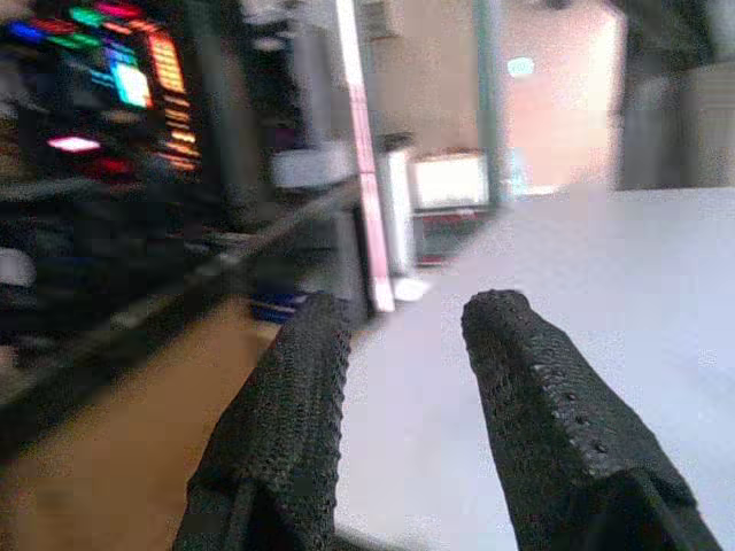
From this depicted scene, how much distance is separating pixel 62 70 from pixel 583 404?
103.9cm

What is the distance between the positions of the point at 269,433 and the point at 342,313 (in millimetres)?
35

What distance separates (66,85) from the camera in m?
0.84

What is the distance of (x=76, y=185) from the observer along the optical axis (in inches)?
29.67

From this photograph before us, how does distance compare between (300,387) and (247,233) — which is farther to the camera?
(247,233)

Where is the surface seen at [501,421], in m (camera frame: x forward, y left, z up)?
(0.080, -0.023, -0.025)

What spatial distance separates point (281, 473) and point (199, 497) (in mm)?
11

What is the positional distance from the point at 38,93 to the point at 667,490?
105.4cm

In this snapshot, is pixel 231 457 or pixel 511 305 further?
pixel 511 305

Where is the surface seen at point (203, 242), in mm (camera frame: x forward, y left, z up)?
(796, 284, 54)

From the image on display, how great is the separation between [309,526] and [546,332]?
0.148 feet

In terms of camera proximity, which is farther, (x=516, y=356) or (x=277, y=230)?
(x=277, y=230)

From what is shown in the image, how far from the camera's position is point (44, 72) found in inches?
32.55

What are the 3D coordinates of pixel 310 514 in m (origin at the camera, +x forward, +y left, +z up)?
(0.061, 0.008, -0.032)

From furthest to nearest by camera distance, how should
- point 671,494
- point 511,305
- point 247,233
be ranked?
1. point 247,233
2. point 511,305
3. point 671,494

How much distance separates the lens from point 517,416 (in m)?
0.07

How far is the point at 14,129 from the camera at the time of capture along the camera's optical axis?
0.82 metres

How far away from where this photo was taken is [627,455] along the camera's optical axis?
0.06 metres

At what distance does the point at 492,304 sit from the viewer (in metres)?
0.09

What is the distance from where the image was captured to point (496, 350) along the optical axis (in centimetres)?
8.2

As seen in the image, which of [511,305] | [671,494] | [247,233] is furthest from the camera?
[247,233]

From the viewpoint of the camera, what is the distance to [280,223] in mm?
875
